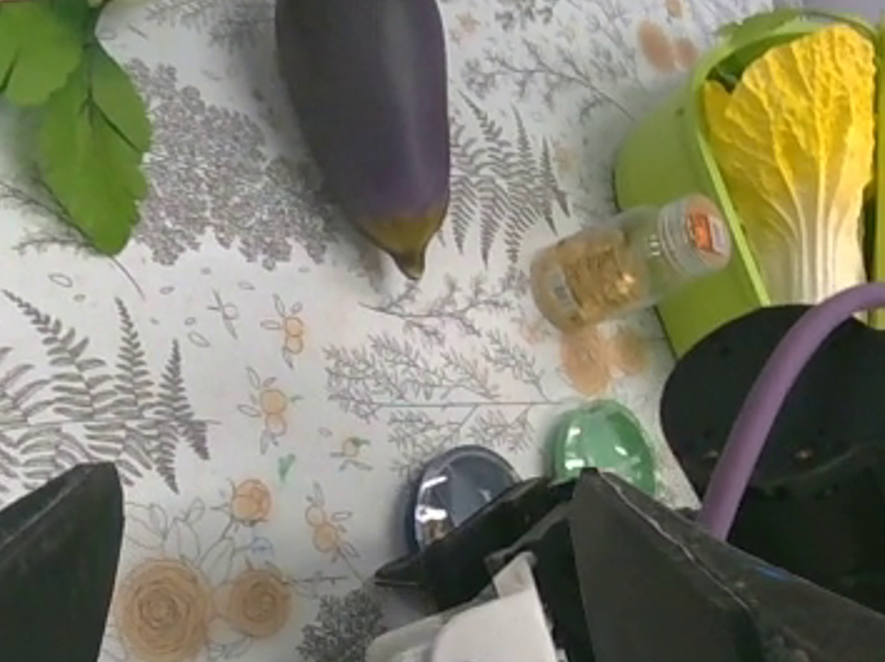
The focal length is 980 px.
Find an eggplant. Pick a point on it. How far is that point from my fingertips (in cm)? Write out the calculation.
Where the fingertips would meet: at (346, 495), depth ≈ 14.9 cm
Eggplant: at (361, 43), depth ≈ 40.8 cm
Forward = object depth - fingertip depth = 40.8 - 14.9 = 25.9 cm
Right of the fingertips ≈ 0.4 cm
Down from the fingertips ≈ -15.7 cm
Straight-line distance = sqrt(forward^2 + right^2 + down^2) = sqrt(25.9^2 + 0.4^2 + (-15.7)^2) = 30.3 cm
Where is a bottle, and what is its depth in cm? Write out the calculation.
Position in the image: (621, 266)
Opposite edges: (537, 306), (722, 217)
Apparent size = sqrt((722 - 537)^2 + (306 - 217)^2) = 205 px
Real size ≈ 10.5 cm
Depth = focal length * real size / apparent size = 980 * 10.5 / 205 = 50.2 cm
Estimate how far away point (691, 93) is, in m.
0.530
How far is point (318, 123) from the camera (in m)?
0.423
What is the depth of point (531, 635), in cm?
25.1
